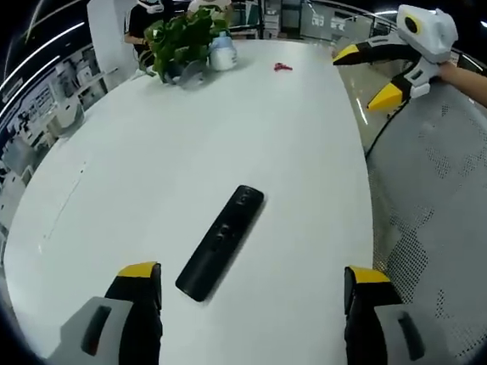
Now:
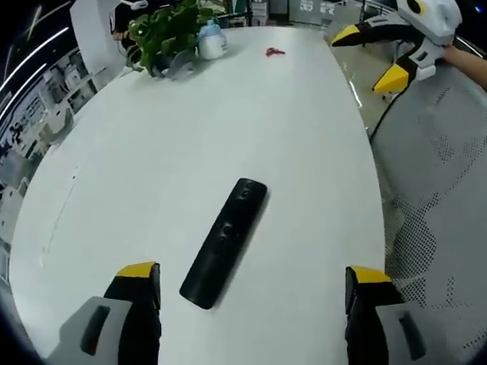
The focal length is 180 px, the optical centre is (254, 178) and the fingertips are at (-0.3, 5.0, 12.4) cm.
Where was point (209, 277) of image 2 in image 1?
[204, 271]
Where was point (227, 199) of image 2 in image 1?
[226, 204]
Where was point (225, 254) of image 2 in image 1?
[221, 252]
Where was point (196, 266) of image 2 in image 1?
[192, 261]
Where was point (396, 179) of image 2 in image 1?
[393, 196]
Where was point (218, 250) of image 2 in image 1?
[215, 248]
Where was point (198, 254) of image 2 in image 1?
[196, 250]
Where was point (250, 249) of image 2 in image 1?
[245, 250]
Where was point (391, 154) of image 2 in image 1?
[388, 170]
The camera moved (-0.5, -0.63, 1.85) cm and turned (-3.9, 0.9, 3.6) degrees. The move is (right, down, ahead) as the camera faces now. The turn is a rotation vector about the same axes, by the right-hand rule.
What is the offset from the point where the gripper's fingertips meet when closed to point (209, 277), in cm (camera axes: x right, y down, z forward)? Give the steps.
In image 1: (204, 271)
Lens distortion: large, but it mostly cancels out here
Without the rotation = (204, 271) rotated by (3.9, -0.9, -3.6) degrees = (208, 259)
Shift in y = 259 − 277 = -18 px
Pixels from centre = 259 − 178 = 81 px
Depth = (focal length × move down − pixels from centre × move ahead) ÷ shift = (180 × (-0.63) − 81 × 1.85) ÷ (-18) = (-113.4 − 149.85) ÷ (-18) = -263.25 ÷ (-18) = 14.6 cm
Right of the camera ≈ -4.3 cm
Down from the camera ≈ 9.2 cm
From the fingertips = (right, down, depth) − fingertips = (-4.3, 9.2, 14.6) − (-0.3, 5.0, 12.4) = (-4.0, 4.2, 2.2) cm
Between the fingers? no
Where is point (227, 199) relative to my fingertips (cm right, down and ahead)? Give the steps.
In image 1: (226, 204)
Lens distortion: small
Without the rotation = (226, 204) rotated by (3.9, -0.9, -3.6) degrees = (225, 193)
Shift in y = 193 − 199 = -6 px, too small to triangulate
Estimated depth ≈ 19.7 cm
Right of the camera = (x − centre x) × depth ÷ focal length = (227 − 254) × 19.7 ÷ 180 = -3.0 cm
Down from the camera = (y − centre y) × depth ÷ focal length = (199 − 178) × 19.7 ÷ 180 = 2.3 cm
From the fingertips = (right, down, depth) − fingertips = (-3.0, 2.3, 19.7) − (-0.3, 5.0, 12.4) = (-2.7, -2.7, 7.3) cm
Between the fingers? no
